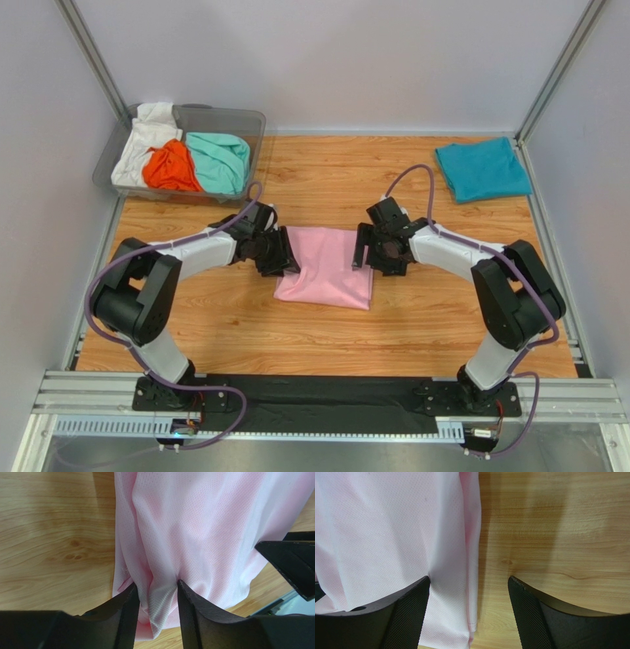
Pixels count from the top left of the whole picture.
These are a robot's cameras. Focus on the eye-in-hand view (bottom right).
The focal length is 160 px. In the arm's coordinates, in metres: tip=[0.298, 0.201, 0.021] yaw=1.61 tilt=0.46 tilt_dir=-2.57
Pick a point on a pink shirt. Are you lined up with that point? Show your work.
Pink shirt: pixel (389, 527)
Where the gripper would land: (469, 578)
Error right in the image ≈ -0.075 m
Error up in the image ≈ 0.044 m
Image right, in the arm's axes = (cos(yaw), sin(yaw)) = (cos(1.61), sin(1.61)) = (-0.039, 0.999)
Image up, in the arm's axes = (-sin(yaw), cos(yaw)) = (-0.999, -0.039)
Move = error right × image right + error up × image up = -0.075 × (-0.039, 0.999) + 0.044 × (-0.999, -0.039) = (-0.041, -0.077) m
Target = tip + move = (0.298, 0.201) + (-0.041, -0.077) = (0.257, 0.124) m
Length of the move = √((-0.041)² + (-0.077)²) = 0.087 m
Lined up (within 0.02 m)? 0.087 ≥ 0.02, so no
